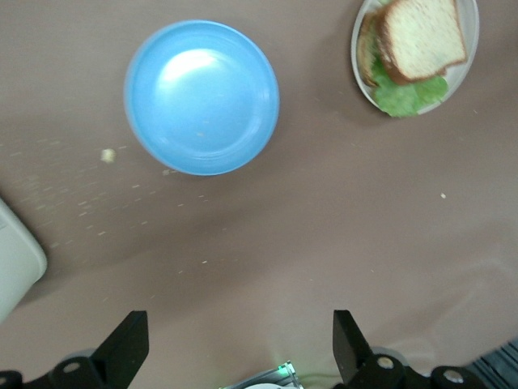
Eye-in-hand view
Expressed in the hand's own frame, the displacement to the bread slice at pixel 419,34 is 21.6 centimetres right, 25.3 centimetres up and 26.5 centimetres forward.
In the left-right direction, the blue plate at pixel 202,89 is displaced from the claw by 7.1 centimetres left.
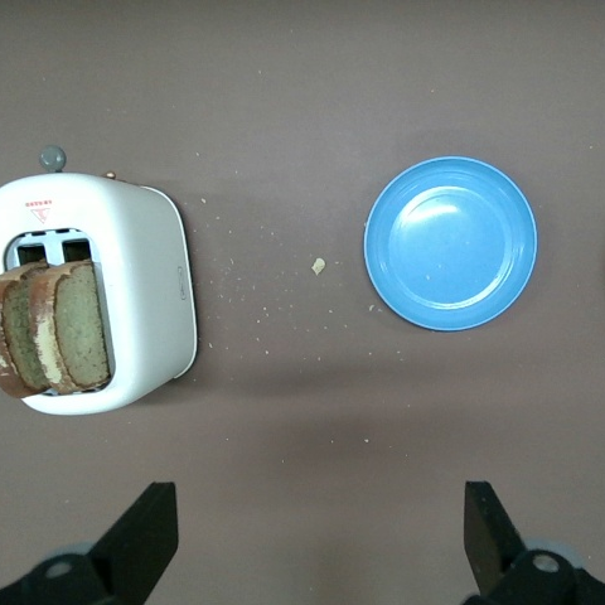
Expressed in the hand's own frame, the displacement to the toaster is 25.1 centimetres left, 11.9 centimetres up and 27.7 centimetres forward.
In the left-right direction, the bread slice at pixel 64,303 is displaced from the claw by 22.0 centimetres left.
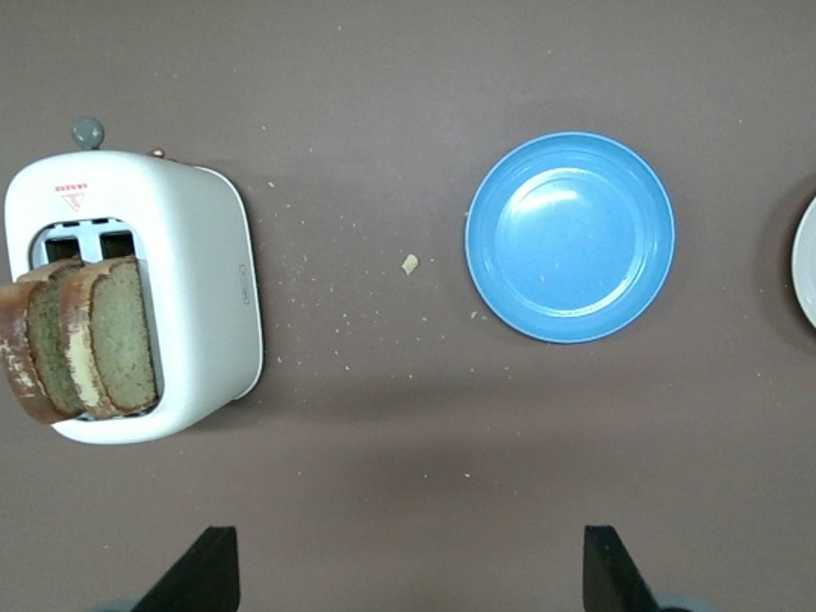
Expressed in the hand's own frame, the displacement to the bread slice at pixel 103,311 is 21.9 centimetres left, 4.6 centimetres up and 22.5 centimetres forward.
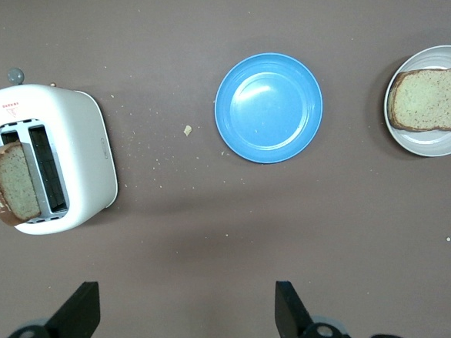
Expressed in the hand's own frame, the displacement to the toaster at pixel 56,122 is 20.5 centimetres left, 11.4 centimetres up and 26.9 centimetres forward.
